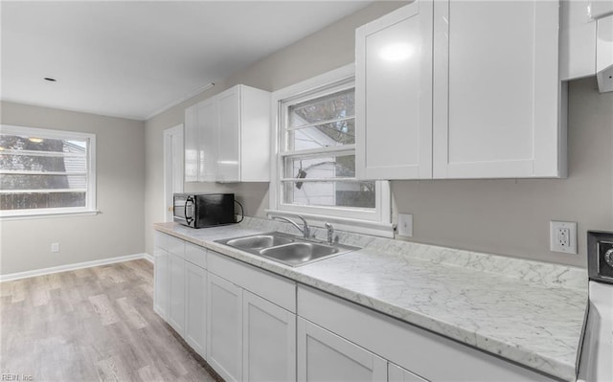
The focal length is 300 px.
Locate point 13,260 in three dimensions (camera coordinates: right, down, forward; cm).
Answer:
(-400, 96, 411)

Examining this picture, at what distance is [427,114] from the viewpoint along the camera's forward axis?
1280 millimetres

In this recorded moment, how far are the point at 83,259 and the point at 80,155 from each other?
162 cm

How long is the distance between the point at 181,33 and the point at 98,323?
8.83 feet

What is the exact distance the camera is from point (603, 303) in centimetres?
99

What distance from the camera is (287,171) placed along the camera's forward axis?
263cm

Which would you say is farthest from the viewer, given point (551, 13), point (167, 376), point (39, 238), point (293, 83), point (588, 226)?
point (39, 238)

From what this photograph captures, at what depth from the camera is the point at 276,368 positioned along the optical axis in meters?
1.54

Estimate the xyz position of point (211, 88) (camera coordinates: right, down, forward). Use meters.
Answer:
(-1.11, -1.20, 3.51)

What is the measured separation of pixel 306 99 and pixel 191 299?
5.93ft

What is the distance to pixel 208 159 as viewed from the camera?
2908 millimetres

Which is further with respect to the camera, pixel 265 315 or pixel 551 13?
pixel 265 315

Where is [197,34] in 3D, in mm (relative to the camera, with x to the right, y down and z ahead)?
(-831, -1193, 2297)

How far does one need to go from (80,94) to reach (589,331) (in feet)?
16.0

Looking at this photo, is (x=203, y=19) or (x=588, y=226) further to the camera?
(x=203, y=19)

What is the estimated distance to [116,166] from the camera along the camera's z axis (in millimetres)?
4934

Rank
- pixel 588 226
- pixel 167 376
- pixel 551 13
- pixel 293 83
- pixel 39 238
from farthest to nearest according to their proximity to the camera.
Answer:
1. pixel 39 238
2. pixel 293 83
3. pixel 167 376
4. pixel 588 226
5. pixel 551 13

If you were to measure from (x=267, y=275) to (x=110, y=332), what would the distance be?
202 cm

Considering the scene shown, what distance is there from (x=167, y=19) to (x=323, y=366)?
2339 millimetres

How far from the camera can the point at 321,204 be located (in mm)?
2367

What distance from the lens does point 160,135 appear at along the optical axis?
4.68 metres

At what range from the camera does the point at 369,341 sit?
1115 mm

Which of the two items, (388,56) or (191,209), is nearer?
(388,56)
